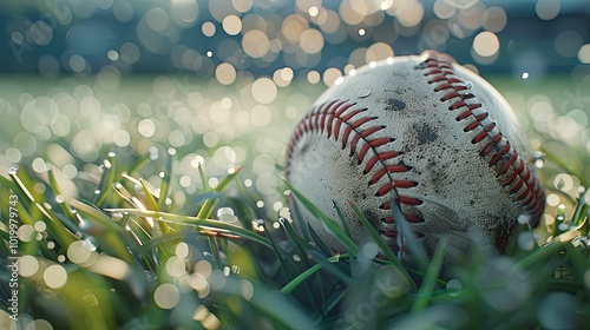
the green grass blade at (200, 224) depth - 11 inches.
the baseball at (415, 157) width (real) - 3 inches.
sensor-to-baseball at (415, 157) distance - 12 inches.
